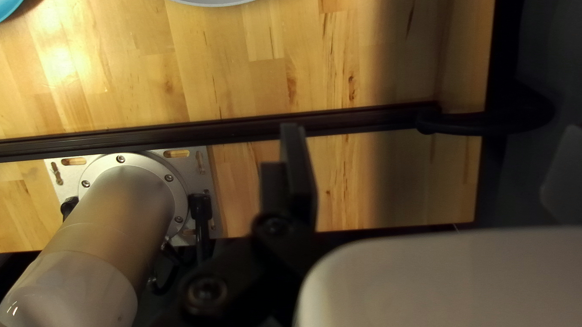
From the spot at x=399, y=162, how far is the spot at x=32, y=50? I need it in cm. Around 39.6 centimeters, point to point.
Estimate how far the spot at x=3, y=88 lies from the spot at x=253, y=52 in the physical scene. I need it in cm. The distance is about 26.8 centimeters.
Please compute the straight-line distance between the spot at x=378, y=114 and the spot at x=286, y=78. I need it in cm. It comes to 9.9 centimeters.
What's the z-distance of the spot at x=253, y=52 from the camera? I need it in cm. Approximately 42.0 centimeters.
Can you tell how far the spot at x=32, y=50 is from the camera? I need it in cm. Approximately 41.4 centimeters.
